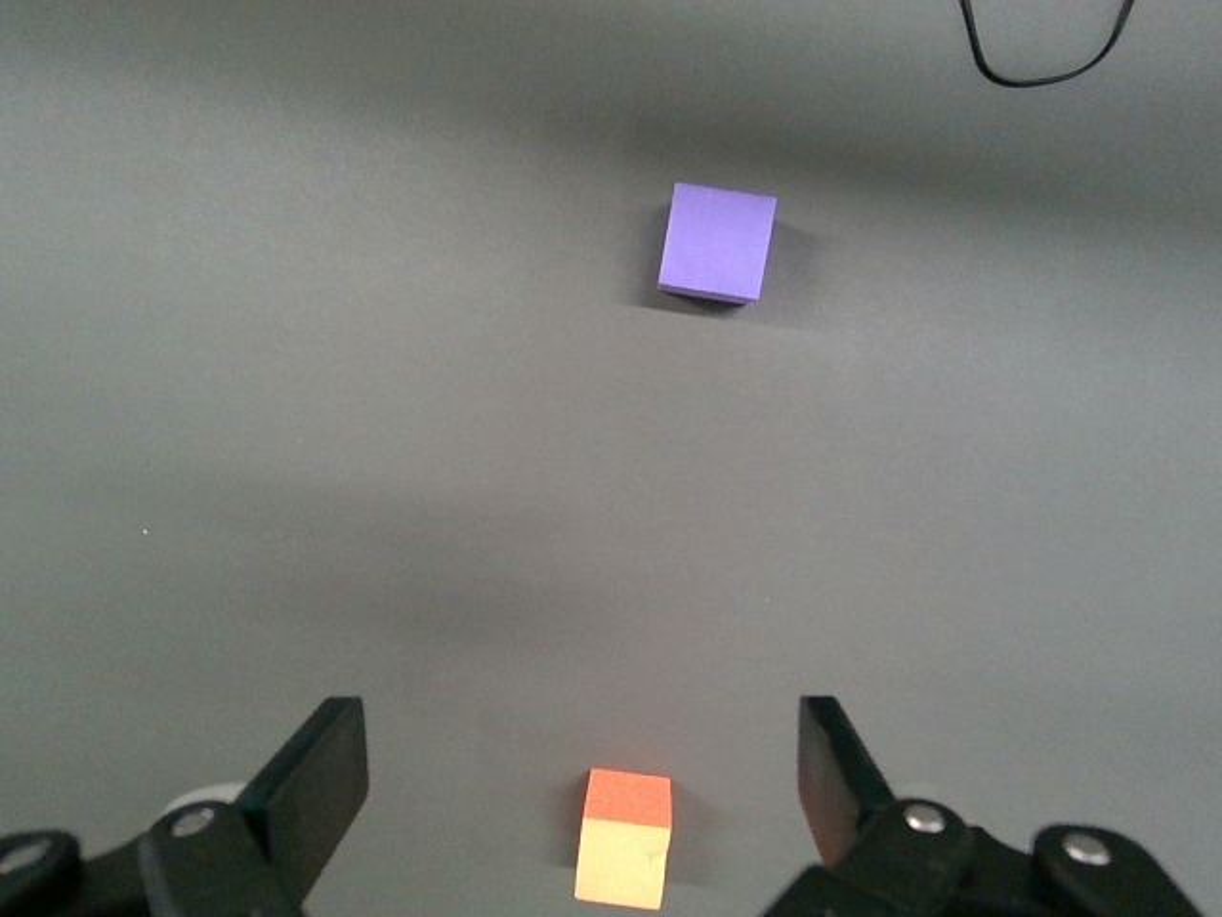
Given the location of the purple block near x=718, y=230, what camera-frame translation (left/right, up/down, forward/back) would bring the orange block near x=625, y=820 to it?
A) left by 54 millimeters, down by 380 millimeters and back by 65 millimeters B) left by 54 millimeters, up by 380 millimeters and back by 65 millimeters C) right by 54 millimeters, up by 380 millimeters and back by 65 millimeters D) right by 54 millimeters, down by 380 millimeters and back by 65 millimeters
-> C) right by 54 millimeters, up by 380 millimeters and back by 65 millimeters
Is the width of the purple block near x=718, y=230 greater than 130 millimeters?
A) Yes B) No
-> B) No
